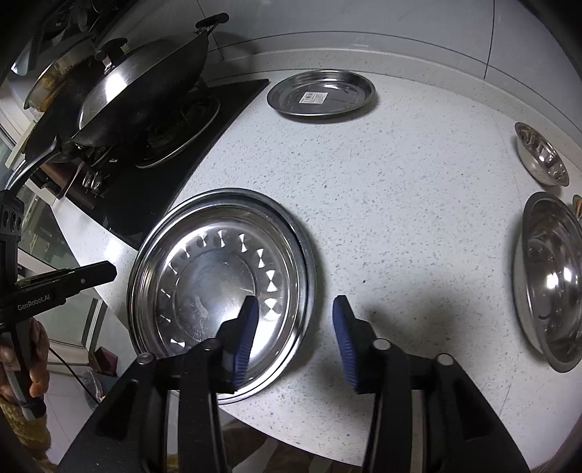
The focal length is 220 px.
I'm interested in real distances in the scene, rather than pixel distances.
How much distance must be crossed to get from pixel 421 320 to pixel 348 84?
366 mm

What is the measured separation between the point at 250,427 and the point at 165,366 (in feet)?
0.395

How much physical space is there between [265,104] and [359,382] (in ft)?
1.268

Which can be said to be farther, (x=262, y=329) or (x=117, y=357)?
(x=117, y=357)

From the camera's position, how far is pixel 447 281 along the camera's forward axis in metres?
0.151

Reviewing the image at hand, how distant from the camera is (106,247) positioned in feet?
0.839

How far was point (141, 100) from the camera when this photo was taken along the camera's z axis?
21.2 cm

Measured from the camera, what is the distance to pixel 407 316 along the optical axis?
0.149m

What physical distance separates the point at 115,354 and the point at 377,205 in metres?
1.536

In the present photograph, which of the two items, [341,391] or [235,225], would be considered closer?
[341,391]

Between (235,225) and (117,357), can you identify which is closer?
(235,225)

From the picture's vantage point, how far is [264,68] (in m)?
0.398

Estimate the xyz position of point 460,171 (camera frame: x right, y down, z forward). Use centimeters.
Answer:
(19.6, -8.6, 19.3)

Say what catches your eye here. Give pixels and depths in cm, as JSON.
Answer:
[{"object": "hob", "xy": [163, 152], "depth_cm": 30.8}, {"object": "small plate", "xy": [322, 95], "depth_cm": 29.9}, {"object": "steel plate", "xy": [218, 287], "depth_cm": 18.9}]

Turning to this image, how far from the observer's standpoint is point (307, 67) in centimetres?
36.7

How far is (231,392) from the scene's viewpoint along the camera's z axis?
68 mm

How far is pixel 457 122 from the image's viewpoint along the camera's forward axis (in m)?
0.228

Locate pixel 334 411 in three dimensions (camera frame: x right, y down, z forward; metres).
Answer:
(0.031, 0.123, 0.129)
